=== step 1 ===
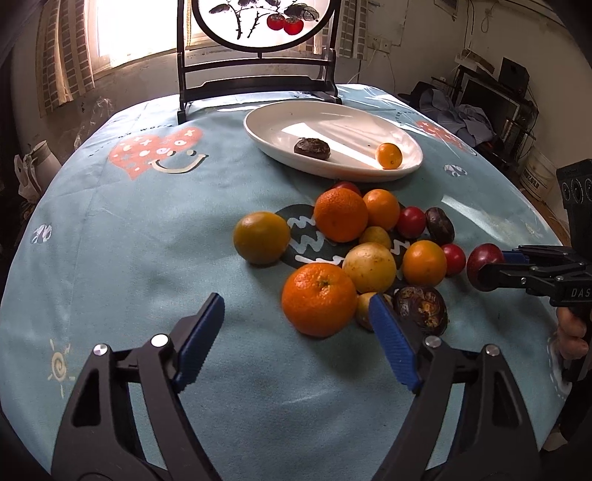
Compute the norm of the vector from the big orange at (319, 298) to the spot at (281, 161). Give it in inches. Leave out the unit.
6.5
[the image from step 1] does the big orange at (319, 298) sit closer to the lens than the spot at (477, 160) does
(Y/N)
Y
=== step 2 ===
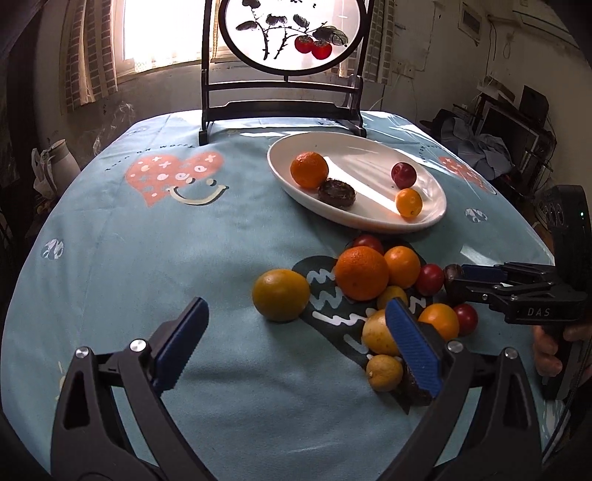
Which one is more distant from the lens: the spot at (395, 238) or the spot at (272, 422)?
spot at (395, 238)
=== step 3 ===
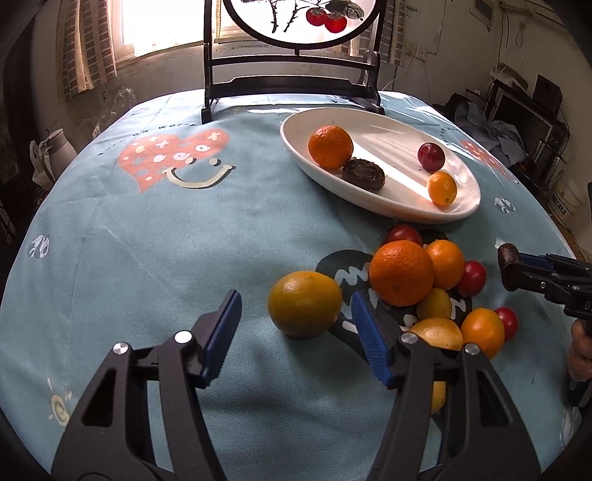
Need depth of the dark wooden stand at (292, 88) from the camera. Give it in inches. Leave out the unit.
15.4
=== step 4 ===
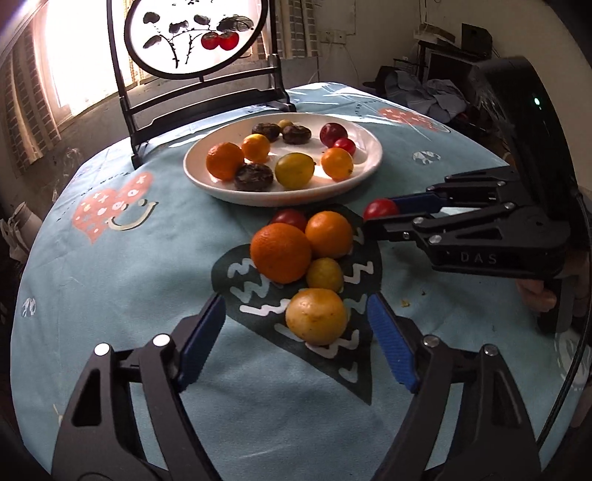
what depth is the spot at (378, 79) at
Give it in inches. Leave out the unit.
39.6
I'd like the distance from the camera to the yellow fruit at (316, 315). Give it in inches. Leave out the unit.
4.7
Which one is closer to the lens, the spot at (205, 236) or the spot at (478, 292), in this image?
spot at (478, 292)
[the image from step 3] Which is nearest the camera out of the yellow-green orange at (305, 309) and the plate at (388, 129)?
yellow-green orange
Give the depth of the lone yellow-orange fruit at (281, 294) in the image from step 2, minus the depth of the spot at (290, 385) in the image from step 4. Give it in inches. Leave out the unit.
1.2
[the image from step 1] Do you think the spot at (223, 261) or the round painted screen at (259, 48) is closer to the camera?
spot at (223, 261)
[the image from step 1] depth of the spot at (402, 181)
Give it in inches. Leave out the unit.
10.3
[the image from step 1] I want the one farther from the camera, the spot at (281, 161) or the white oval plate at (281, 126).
white oval plate at (281, 126)
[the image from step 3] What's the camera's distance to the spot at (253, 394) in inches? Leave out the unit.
3.9
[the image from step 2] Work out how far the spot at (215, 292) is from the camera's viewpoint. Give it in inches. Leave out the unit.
6.7
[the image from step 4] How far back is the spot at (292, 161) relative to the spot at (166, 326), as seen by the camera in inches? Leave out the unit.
2.9
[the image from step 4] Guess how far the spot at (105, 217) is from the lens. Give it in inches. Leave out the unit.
9.1
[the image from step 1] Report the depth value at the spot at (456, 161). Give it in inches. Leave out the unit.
12.7
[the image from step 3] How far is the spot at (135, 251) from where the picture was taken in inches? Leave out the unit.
5.8
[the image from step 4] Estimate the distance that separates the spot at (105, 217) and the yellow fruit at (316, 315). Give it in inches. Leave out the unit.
12.0
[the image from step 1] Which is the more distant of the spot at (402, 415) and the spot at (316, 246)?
spot at (316, 246)
